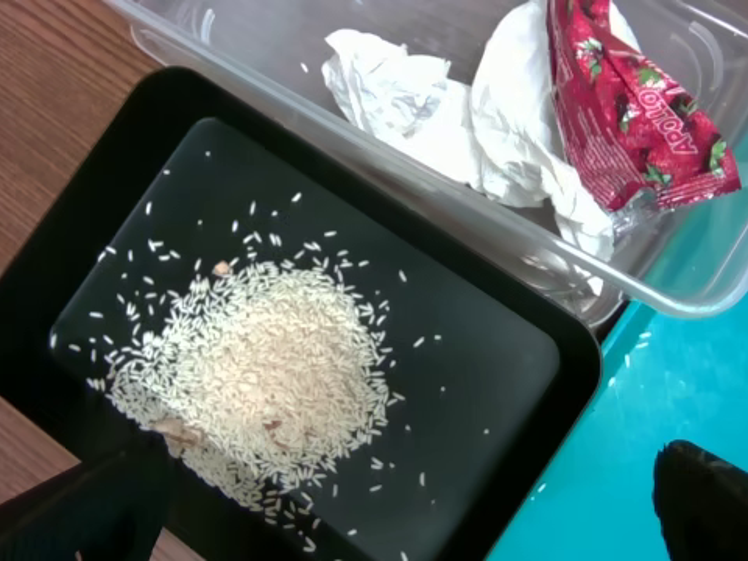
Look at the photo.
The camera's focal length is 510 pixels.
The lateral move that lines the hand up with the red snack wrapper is 4 inches to the right.
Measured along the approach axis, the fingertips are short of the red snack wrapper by 6 inches.
